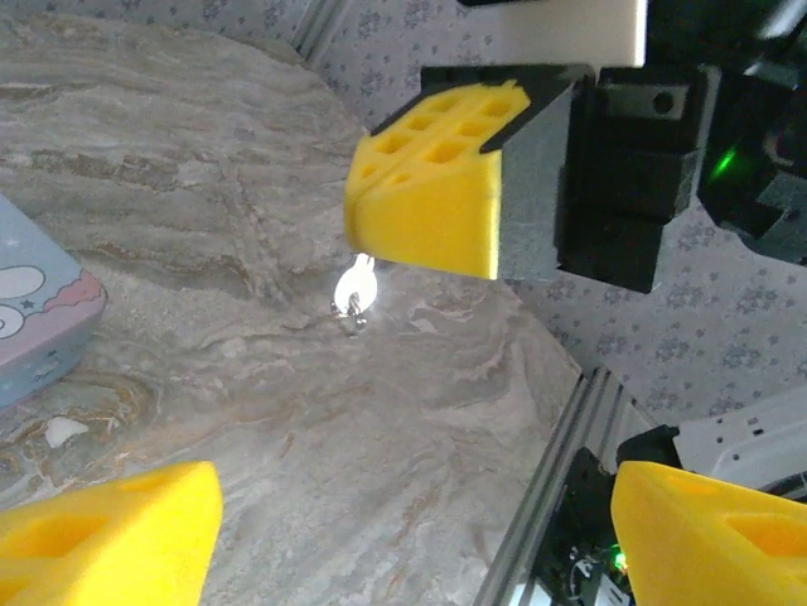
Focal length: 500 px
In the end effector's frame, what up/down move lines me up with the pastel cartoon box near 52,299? Move the gripper 4.2 cm down.
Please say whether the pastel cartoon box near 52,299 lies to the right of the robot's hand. no
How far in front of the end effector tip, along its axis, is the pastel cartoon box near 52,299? It's 17.2 cm.
